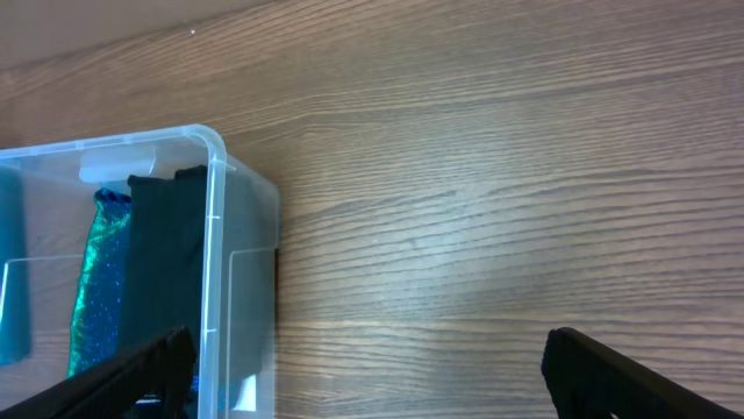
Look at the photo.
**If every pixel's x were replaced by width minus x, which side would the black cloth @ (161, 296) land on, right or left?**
right

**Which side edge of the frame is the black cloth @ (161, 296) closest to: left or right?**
left

